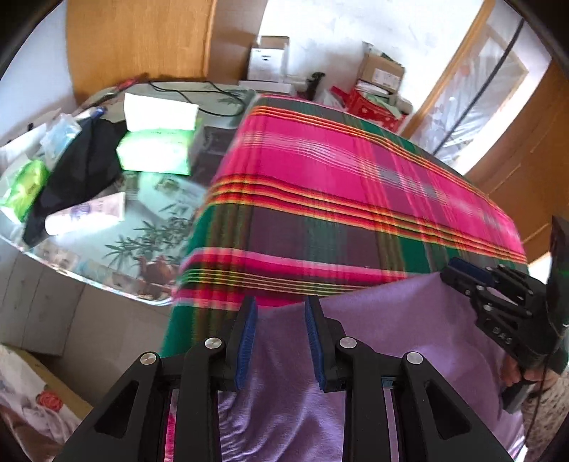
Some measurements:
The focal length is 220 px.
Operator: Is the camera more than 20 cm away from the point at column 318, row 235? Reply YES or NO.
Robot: NO.
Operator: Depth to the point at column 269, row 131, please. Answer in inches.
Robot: 8.3 in.
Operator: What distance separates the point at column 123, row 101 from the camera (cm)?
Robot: 38.4 cm.
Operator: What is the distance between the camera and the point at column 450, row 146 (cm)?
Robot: 121.8 cm.
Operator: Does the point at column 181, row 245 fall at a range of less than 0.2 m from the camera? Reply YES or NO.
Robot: NO.
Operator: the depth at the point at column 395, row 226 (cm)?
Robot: 19.4 cm.
